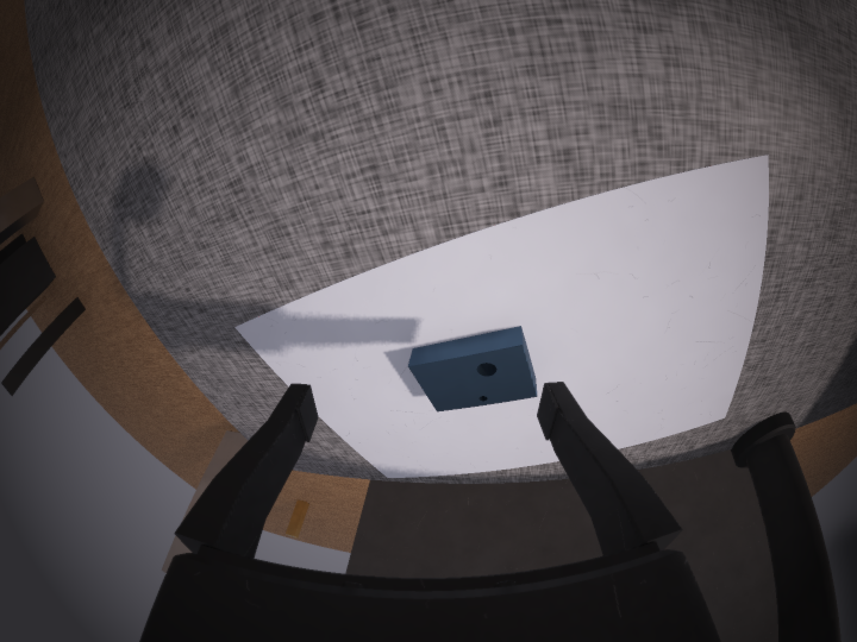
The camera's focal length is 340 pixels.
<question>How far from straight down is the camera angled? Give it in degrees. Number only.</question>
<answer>41</answer>
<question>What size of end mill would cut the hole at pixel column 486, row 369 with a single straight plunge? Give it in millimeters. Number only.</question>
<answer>12</answer>
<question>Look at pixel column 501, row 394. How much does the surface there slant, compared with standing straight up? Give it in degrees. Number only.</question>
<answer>90</answer>
